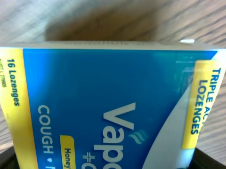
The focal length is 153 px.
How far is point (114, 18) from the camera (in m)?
0.092
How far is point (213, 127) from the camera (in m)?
0.129
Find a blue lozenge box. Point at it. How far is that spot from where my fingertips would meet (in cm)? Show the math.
Where the fingertips would meet: pixel (102, 139), depth: about 9.5 cm
Blue lozenge box: pixel (104, 108), depth: about 5.5 cm
Forward = object depth - fingertip depth = 5.5 - 9.5 = -4.0 cm
Right of the fingertips: about 0.1 cm
Down from the fingertips: about -2.6 cm
Total distance = sqrt(forward^2 + right^2 + down^2) = sqrt((-4.0)^2 + 0.1^2 + (-2.6)^2) = 4.8 cm
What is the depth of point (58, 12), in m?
0.090
